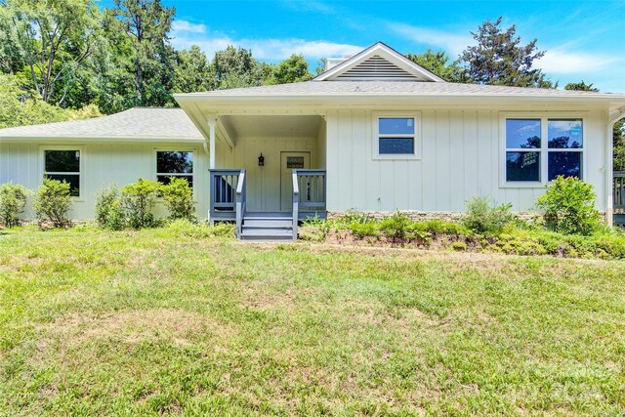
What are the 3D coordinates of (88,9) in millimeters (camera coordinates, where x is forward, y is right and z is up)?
(20688, -14267, 12682)

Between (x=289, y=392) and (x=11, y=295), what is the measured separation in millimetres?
3152

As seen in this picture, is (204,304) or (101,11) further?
(101,11)

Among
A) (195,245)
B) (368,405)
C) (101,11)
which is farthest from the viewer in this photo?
(101,11)

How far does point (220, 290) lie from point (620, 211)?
40.6 ft

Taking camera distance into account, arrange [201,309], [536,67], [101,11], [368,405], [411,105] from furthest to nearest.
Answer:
[536,67]
[101,11]
[411,105]
[201,309]
[368,405]

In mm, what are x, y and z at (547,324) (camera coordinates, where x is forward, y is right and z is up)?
(2977, 2151, -1064)

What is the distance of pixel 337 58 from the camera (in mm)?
13984

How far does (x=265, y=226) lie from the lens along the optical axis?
7379 millimetres

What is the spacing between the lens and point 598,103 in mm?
7676

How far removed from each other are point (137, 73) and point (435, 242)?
26.0 m

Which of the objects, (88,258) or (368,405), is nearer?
(368,405)

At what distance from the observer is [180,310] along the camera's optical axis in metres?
3.13

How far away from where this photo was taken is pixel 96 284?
12.0 feet

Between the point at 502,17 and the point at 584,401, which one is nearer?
the point at 584,401

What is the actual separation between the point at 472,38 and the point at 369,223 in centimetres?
2938

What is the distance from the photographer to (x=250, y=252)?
5.37 m

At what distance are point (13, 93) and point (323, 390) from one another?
2171cm

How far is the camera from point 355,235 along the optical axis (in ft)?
22.3

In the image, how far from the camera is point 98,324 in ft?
9.16

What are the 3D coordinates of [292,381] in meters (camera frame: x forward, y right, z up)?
(2.21, -0.14, -1.17)

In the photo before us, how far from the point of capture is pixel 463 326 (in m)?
2.94

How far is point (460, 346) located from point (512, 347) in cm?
42
